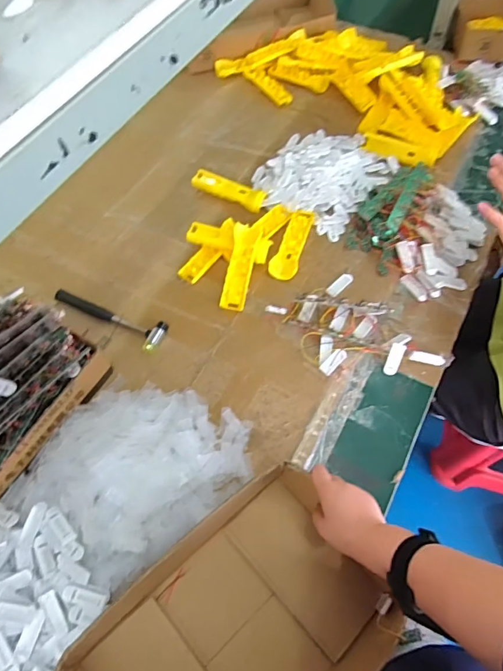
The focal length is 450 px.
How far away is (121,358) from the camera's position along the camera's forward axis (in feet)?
2.639

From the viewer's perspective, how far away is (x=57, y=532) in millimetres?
627

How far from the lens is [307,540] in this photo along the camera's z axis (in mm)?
613

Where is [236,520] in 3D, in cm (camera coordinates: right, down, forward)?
(-2.1, 25.6, 61.9)

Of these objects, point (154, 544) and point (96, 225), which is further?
point (96, 225)

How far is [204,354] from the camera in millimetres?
798

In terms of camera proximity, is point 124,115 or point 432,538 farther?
point 432,538

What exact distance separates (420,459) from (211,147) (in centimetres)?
112.6

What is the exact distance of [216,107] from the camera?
1.120 metres

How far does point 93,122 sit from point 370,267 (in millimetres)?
627

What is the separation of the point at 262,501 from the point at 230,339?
291 millimetres

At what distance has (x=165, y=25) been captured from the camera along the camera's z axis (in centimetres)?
34.6

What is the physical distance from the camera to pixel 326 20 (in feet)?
4.020

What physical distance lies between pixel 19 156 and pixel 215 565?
0.534 m

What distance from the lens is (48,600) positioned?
1.940 feet

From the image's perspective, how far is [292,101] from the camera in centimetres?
113.1

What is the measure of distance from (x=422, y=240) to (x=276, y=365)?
0.373 meters

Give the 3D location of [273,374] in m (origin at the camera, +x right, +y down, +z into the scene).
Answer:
(0.038, 0.068, 0.773)

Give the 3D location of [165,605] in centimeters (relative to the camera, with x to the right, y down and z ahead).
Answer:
(-11.2, 34.8, 57.5)

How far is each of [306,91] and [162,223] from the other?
545 millimetres

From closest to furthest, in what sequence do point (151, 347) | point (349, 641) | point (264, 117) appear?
1. point (349, 641)
2. point (151, 347)
3. point (264, 117)

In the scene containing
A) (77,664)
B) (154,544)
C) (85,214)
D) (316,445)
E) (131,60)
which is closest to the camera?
(131,60)

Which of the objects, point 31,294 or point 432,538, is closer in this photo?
point 432,538
